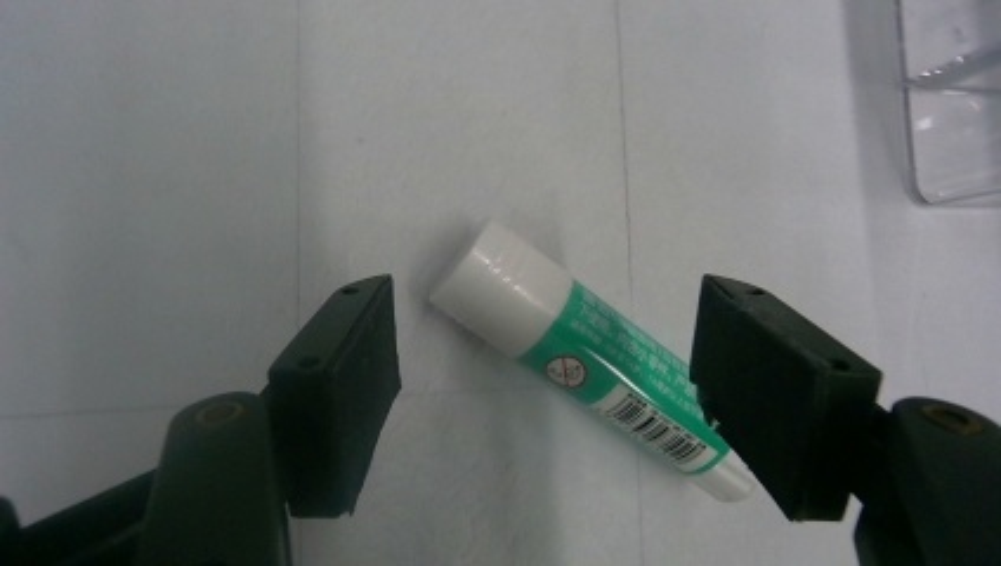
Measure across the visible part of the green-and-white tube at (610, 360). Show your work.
Real size ≈ 2.3 cm
Endpoints: (582, 402), (634, 326)
Apparent size = √((634 - 582)² + (402 - 326)²) = 92 px
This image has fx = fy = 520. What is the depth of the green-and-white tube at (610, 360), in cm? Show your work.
Depth = focal length · real size / apparent size = 520 · 2.3 / 92 = 13.0 cm
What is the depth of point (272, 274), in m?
0.128
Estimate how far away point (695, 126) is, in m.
0.160
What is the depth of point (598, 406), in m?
0.127
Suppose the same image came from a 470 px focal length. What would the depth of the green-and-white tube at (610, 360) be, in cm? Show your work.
Depth = focal length · real size / apparent size = 470 · 2.3 / 92 = 11.8 cm
